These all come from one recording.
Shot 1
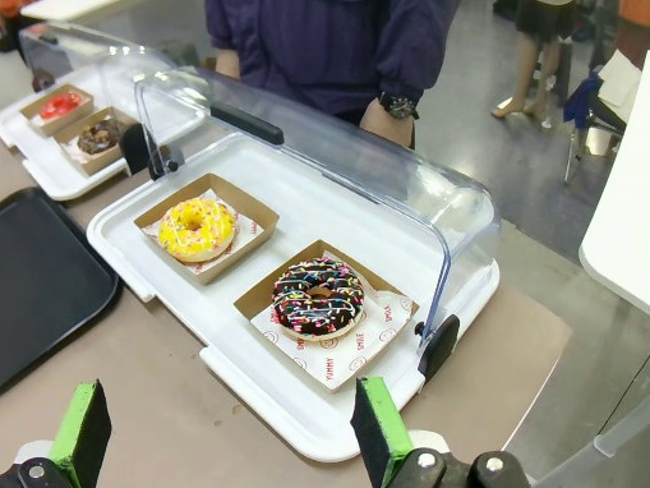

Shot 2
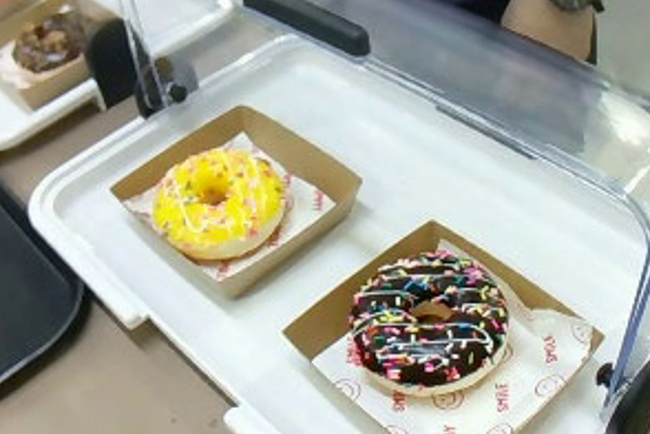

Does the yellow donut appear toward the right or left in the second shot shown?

left

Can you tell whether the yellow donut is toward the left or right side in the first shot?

left

